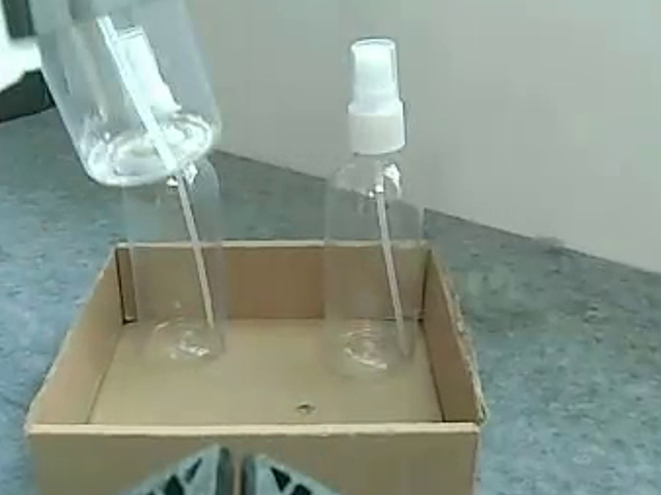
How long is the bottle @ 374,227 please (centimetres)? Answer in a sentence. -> From one end to the other, the bottle @ 374,227 is roughly 14.3 centimetres.
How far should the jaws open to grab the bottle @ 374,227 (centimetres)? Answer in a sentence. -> The bottle @ 374,227 measures 3.9 centimetres across.
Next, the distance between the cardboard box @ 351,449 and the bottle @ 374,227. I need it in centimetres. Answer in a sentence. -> The distance of the cardboard box @ 351,449 from the bottle @ 374,227 is about 10.8 centimetres.
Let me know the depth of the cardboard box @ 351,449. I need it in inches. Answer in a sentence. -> In this image, the depth of the cardboard box @ 351,449 is roughly 11.5 inches.
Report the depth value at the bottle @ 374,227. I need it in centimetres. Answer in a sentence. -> In this image, the depth of the bottle @ 374,227 is roughly 36.3 centimetres.
